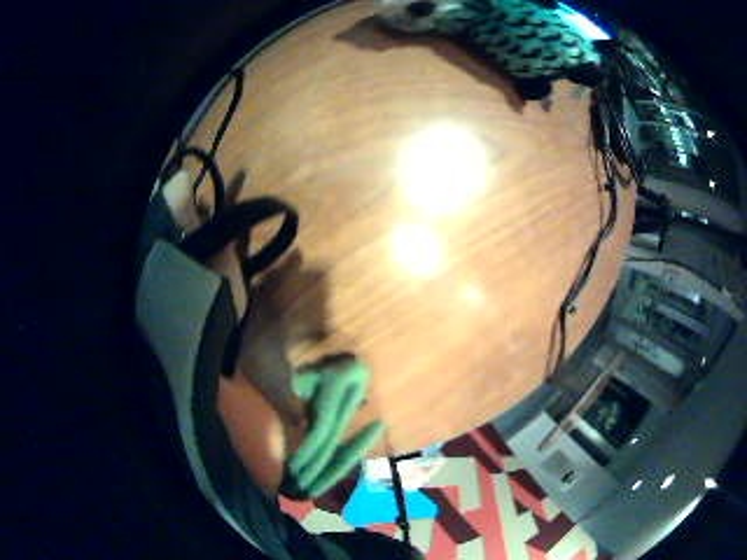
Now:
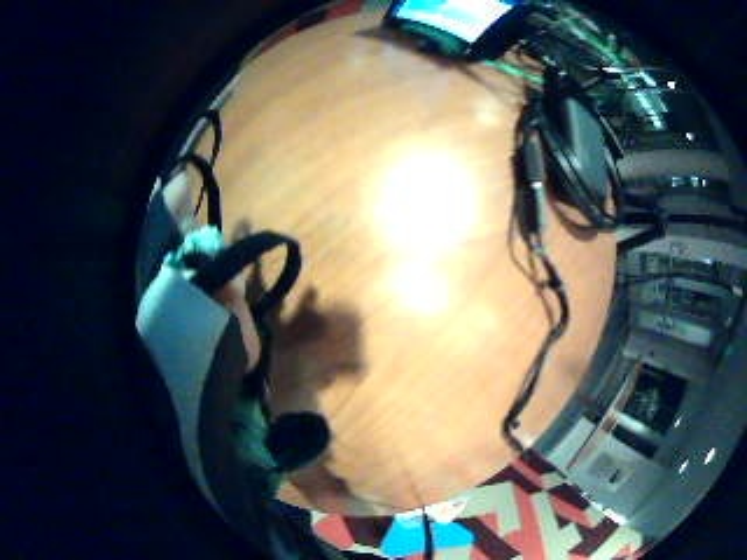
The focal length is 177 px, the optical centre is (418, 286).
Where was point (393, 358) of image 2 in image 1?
[527, 160]
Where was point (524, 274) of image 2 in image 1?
[590, 166]
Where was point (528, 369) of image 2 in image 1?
[589, 253]
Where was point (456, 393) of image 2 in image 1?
[555, 235]
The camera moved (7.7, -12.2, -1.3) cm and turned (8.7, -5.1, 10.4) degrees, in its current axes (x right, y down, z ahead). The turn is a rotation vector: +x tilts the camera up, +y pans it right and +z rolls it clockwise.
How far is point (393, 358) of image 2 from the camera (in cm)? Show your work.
Same point in image 1: (527, 160)
Lens distortion: too large to triangulate
Depth by eye ≈ 10.3 cm
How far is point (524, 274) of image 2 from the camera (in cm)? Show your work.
Same point in image 1: (590, 166)
Lens distortion: too large to triangulate
Depth by eye ≈ 11.6 cm
